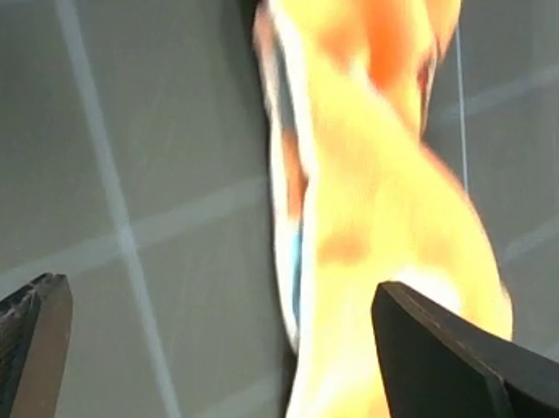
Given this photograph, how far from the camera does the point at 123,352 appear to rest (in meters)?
0.280

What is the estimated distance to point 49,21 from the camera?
23.3cm

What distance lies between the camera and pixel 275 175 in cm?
30.5

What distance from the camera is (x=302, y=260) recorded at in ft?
1.032

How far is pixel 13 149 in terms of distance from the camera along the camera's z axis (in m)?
0.235

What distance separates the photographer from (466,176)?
392 mm

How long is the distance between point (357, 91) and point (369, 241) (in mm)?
76

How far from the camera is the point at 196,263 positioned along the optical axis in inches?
11.53

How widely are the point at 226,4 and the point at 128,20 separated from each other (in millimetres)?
47

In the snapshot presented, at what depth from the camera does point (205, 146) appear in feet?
0.930

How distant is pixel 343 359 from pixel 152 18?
0.644 feet

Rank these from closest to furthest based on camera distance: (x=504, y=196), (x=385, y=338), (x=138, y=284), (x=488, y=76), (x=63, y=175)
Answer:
(x=385, y=338) → (x=63, y=175) → (x=138, y=284) → (x=488, y=76) → (x=504, y=196)

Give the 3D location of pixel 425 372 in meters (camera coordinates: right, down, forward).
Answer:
(0.026, 0.029, 0.114)

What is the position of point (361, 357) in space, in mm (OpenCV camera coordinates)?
(43, 80, 342)

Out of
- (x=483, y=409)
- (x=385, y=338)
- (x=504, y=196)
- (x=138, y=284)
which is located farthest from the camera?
(x=504, y=196)

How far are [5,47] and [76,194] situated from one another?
62 millimetres

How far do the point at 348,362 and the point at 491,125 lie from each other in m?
0.171

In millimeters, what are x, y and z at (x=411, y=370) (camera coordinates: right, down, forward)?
(25, 31, 123)

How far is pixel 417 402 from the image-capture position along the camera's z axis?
119 millimetres

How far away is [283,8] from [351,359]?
18.3 centimetres

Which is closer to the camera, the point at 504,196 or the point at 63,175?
the point at 63,175

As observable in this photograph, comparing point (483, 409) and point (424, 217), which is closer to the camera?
point (483, 409)
